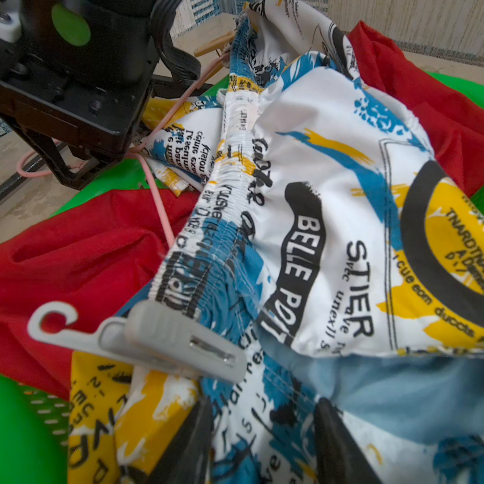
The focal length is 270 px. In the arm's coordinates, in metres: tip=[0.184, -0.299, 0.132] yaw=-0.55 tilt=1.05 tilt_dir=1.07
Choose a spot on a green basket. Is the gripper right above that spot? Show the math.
Green basket: pixel (14, 419)
Spot straight below the gripper: (269, 390)
Gap right in the picture: about -0.120 m
Gap up in the picture: about -0.007 m
Picture right, in the arm's axes = (cos(yaw), sin(yaw)) = (cos(-0.55), sin(-0.55)) = (0.853, -0.523)
Picture up, in the arm's axes = (-sin(yaw), cos(yaw)) = (0.523, 0.853)
Move = gap right * picture right + gap up * picture up = -0.120 * (0.853, -0.523) + (-0.007) * (0.523, 0.853) = (-0.106, 0.057) m
Goal = tip + move = (0.184, -0.299) + (-0.106, 0.057) = (0.078, -0.242) m
Length of the move = sqrt((-0.106)^2 + 0.057^2) = 0.120 m
Lined up (within 0.02 m)? 0.120 >= 0.02, so no
